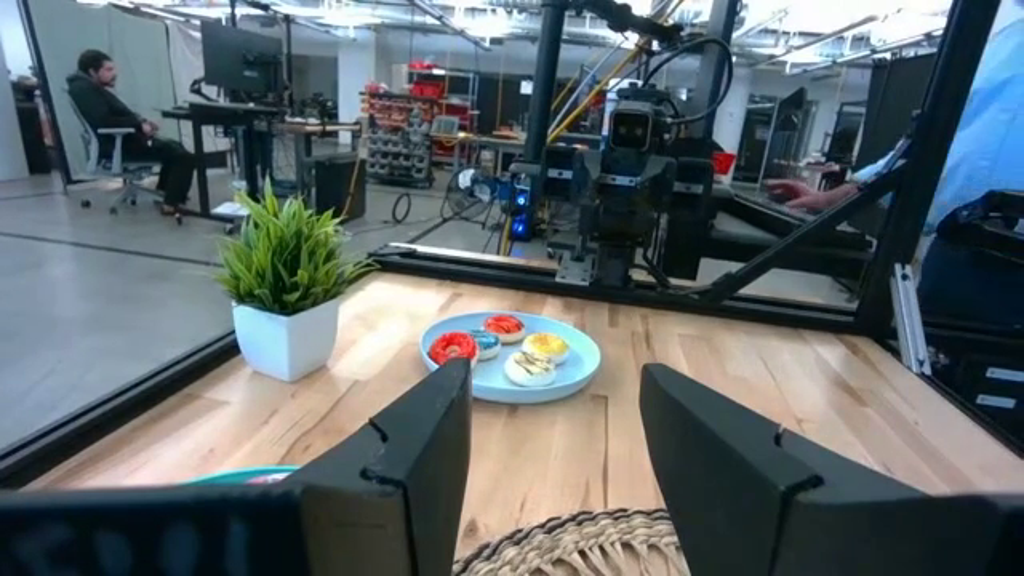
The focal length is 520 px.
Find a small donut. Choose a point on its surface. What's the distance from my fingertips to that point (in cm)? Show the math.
Where the fingertips would meet: at (564, 384), depth ≈ 11.0 cm
Small donut: at (541, 344), depth ≈ 59.8 cm
Ahead = object depth − fingertip depth = 59.8 − 11.0 = 48.8 cm
Right of the fingertips ≈ 1.9 cm
Down from the fingertips ≈ 4.0 cm
Straight-line distance = √(ahead² + right² + down²) = √(48.8² + 1.9² + 4.0²) = 49.0 cm
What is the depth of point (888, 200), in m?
0.756
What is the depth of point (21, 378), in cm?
203.0
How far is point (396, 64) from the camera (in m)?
4.940
